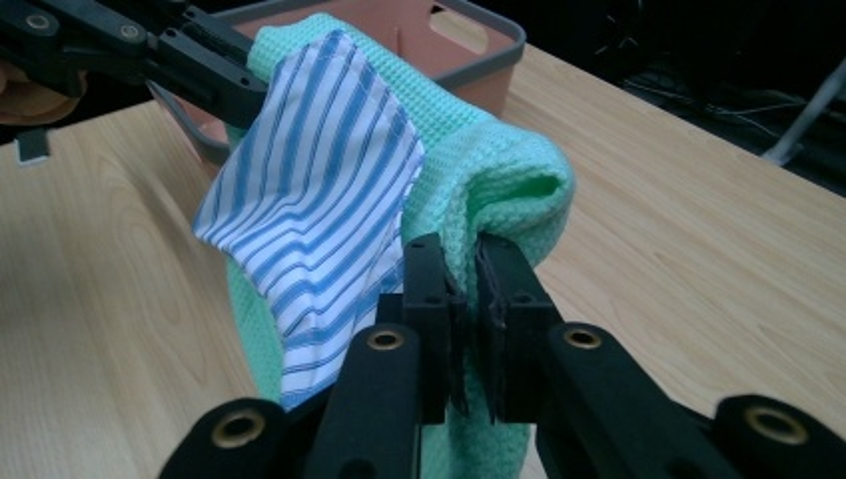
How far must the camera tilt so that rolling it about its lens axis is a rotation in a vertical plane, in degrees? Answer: 49
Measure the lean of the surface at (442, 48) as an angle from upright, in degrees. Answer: 6
